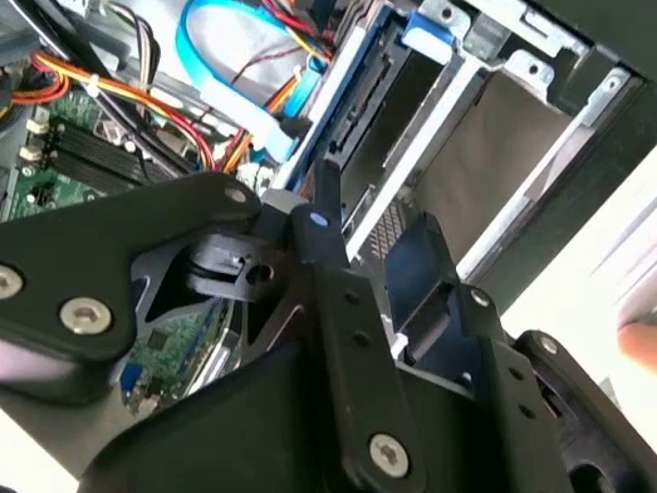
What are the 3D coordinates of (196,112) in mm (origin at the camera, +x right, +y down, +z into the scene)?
(-89, -90, 334)

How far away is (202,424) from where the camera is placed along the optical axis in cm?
6.5

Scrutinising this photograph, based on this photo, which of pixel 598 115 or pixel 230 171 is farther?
pixel 230 171

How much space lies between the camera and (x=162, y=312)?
0.321 feet

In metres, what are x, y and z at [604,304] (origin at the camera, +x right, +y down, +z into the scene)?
(0.236, 0.050, 0.419)

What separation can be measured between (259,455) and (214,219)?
4.9cm

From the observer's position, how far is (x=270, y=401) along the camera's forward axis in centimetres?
7.2

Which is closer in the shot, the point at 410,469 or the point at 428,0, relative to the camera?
the point at 410,469

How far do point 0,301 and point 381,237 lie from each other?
0.24 meters

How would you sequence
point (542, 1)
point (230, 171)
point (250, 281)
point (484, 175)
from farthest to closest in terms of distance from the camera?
point (230, 171) → point (484, 175) → point (542, 1) → point (250, 281)

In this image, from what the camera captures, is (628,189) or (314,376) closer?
(314,376)

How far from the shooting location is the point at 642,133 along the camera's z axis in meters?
0.16

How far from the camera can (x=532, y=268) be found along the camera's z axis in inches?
7.48

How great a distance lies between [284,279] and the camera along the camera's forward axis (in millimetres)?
112

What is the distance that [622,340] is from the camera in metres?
0.42

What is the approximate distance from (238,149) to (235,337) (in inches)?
5.07

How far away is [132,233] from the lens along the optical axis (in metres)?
0.09

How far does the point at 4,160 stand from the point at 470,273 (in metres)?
0.33

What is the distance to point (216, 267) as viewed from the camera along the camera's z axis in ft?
0.36

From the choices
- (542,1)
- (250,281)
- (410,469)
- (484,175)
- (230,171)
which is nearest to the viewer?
(410,469)

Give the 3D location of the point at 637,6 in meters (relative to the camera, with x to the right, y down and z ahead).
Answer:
(0.090, -0.070, 0.142)

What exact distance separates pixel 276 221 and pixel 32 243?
0.06 metres

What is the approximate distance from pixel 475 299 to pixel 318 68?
15.4cm
